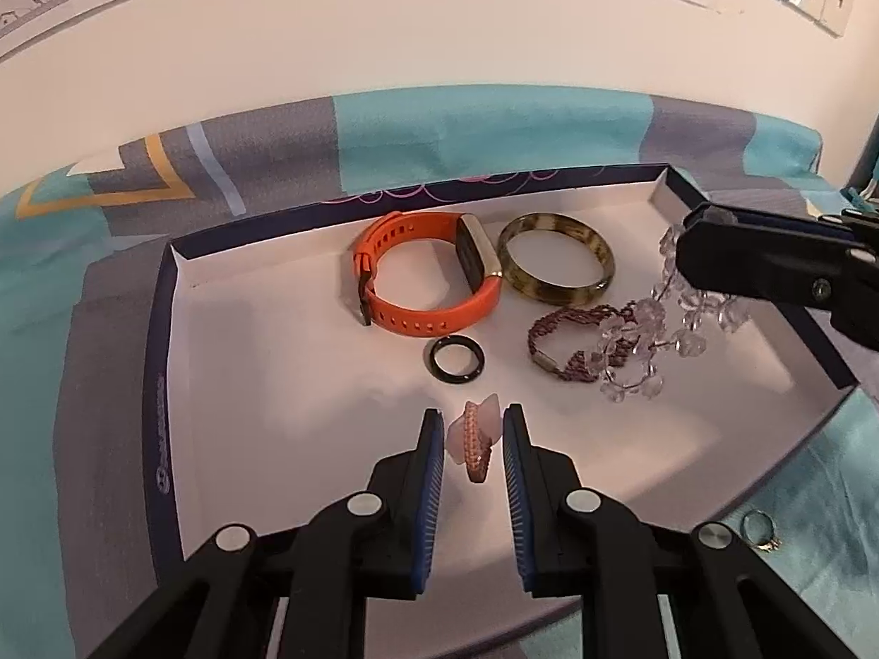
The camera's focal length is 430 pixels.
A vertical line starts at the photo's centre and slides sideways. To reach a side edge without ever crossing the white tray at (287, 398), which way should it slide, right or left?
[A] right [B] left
[A]
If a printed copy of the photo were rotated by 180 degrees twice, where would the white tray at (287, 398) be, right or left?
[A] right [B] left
[B]
